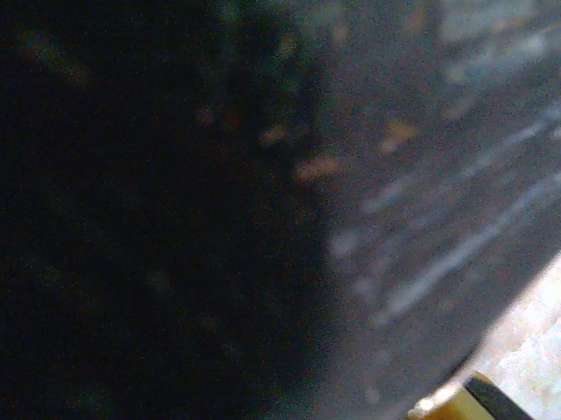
Input: Give me the range from the camera to the surface at (x=496, y=349). Answer in m. Reply in plain English.
Output: About 0.178 m.
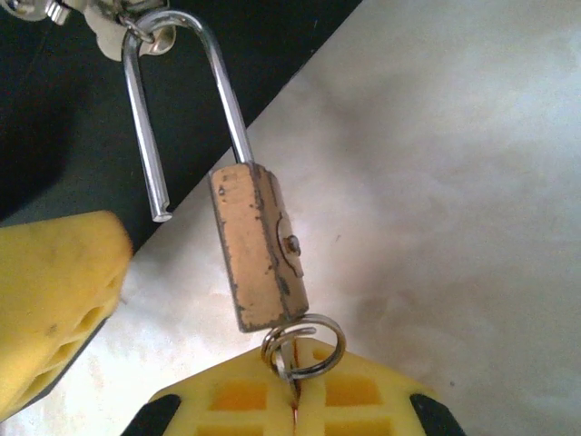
Input: Give me the range from the camera to the surface at (x=366, y=70). Answer in m. Reply in plain English.
Output: About 0.113 m.
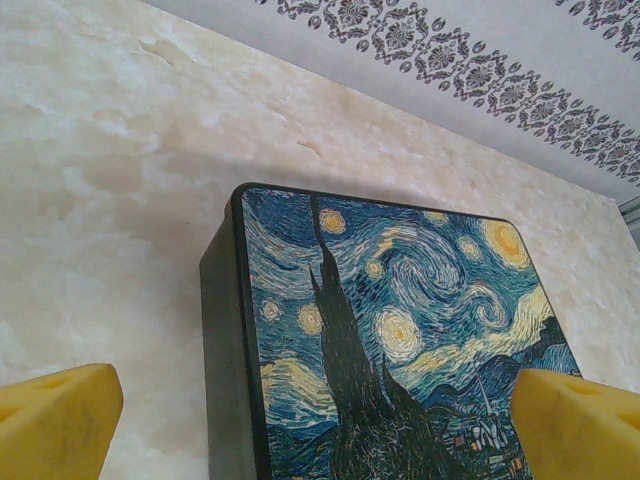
Input: Give me the range from the camera to the surface at (x=519, y=455). Answer in m. Reply in plain English.
Output: About 0.214 m.
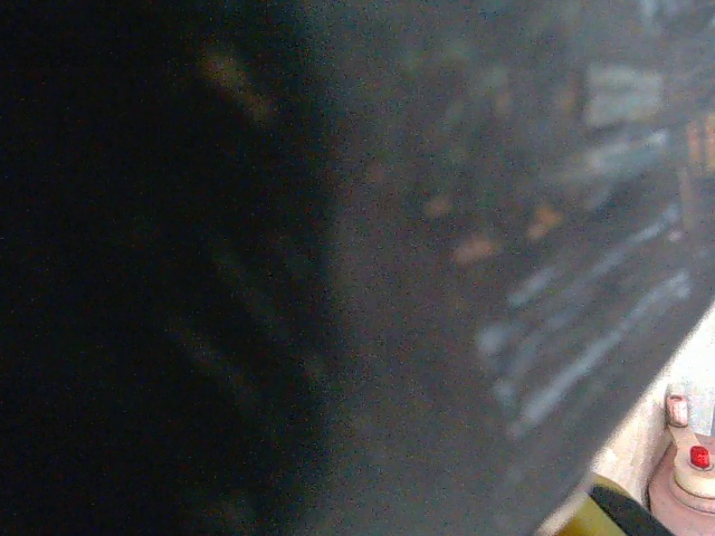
Input: Give me the range from the camera to the surface at (x=675, y=412). Answer in m. Reply in plain English.
Output: About 0.295 m.
